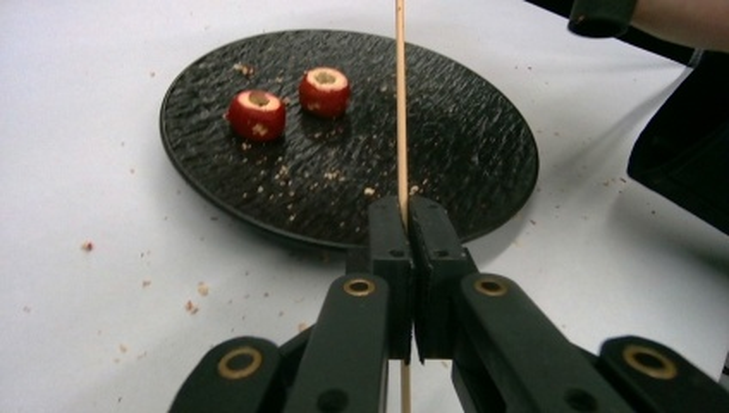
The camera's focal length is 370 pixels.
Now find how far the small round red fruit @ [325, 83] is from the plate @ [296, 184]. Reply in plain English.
I'd say 0.083 metres.

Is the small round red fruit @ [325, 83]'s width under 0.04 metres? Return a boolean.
true

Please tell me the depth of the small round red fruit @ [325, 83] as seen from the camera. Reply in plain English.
Somewhere near 0.229 metres.

